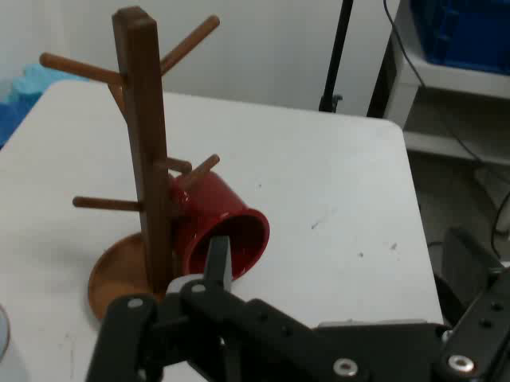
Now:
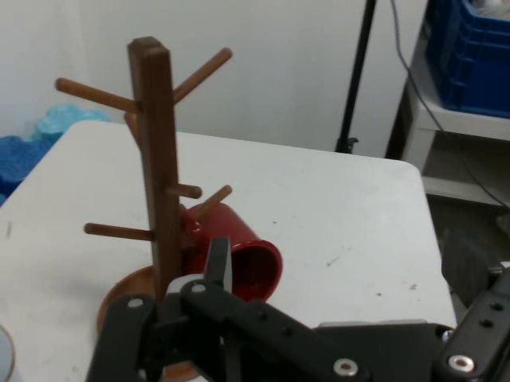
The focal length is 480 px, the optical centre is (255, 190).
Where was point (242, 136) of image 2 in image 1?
[224, 92]
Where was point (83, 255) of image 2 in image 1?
[69, 221]
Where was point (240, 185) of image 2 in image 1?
[225, 148]
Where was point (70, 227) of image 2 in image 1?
[54, 193]
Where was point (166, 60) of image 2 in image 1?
[153, 31]
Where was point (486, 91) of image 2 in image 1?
[469, 46]
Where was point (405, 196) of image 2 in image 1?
[388, 157]
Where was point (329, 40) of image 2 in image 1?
out of view
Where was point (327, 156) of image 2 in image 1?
[312, 116]
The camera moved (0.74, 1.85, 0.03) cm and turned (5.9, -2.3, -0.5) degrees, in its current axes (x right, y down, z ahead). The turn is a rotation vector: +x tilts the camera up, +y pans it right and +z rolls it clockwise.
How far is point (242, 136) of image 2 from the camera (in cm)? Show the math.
Same point in image 1: (224, 92)
Lens distortion: small
Corrected for the turn = (224, 92) rotated by (-5.9, 2.3, 0.5) degrees = (244, 143)
Shift in y = 143 - 136 = 7 px, too small to triangulate
Estimated depth ≈ 128.0 cm
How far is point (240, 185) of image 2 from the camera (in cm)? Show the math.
Same point in image 1: (225, 148)
Lens distortion: small
Corrected for the turn = (225, 148) rotated by (-5.9, 2.3, 0.5) degrees = (245, 197)
Shift in y = 197 - 185 = 12 px
Pixels from centre = 197 - 190 = 7 px
Depth = (focal length · move down - pixels from centre · move ahead) / shift = (480 · 1.85 - 7 · 0.03) / 12 = (888 - 0.21) / 12 = 887.79 / 12 = 74.0 cm
